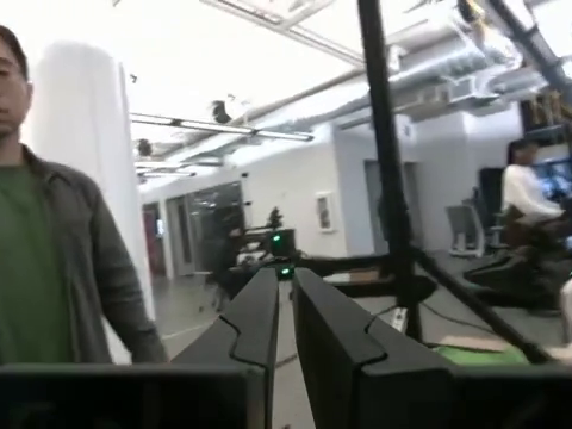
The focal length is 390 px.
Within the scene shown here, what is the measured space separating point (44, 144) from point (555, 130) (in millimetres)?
5200

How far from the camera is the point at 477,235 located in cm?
479.8

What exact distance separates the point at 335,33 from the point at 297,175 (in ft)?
7.243

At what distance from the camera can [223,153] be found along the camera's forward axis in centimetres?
566.9

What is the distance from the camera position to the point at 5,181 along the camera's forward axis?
0.683m

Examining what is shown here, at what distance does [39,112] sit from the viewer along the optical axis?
2375mm

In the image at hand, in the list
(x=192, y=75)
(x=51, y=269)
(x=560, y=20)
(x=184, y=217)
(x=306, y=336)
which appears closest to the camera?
(x=306, y=336)

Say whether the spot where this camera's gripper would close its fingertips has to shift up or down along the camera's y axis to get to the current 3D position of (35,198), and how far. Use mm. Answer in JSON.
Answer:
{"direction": "up", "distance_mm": 51}

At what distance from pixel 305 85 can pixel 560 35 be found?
265.6cm

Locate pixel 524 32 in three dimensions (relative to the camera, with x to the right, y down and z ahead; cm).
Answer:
(169.1, -129.3, 289.7)

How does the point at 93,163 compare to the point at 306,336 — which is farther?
the point at 93,163

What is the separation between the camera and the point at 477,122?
17.472 ft

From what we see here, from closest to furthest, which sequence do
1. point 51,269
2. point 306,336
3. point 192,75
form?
point 306,336
point 51,269
point 192,75

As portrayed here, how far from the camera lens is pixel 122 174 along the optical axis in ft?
8.522

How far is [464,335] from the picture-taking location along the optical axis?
2.802 feet

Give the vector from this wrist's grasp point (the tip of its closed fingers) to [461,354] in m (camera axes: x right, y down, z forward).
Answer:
(0.315, 0.234, 0.614)

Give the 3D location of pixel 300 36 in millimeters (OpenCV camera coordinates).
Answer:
(130, -1644, 3599)

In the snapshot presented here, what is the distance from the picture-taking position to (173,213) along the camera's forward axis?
17.993 feet

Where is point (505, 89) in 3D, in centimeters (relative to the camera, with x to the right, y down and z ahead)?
(269.6, -153.6, 500.2)

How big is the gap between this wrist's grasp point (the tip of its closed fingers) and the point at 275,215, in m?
5.511

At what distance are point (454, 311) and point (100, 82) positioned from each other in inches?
104.24

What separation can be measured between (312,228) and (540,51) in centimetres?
320.9

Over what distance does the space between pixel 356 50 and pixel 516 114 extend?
2.494 metres

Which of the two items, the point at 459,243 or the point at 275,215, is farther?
the point at 275,215

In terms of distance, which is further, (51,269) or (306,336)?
(51,269)

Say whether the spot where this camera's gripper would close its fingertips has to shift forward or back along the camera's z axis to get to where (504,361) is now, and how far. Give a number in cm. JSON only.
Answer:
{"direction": "forward", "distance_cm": 54.6}

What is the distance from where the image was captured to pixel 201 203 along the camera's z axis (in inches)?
217.03
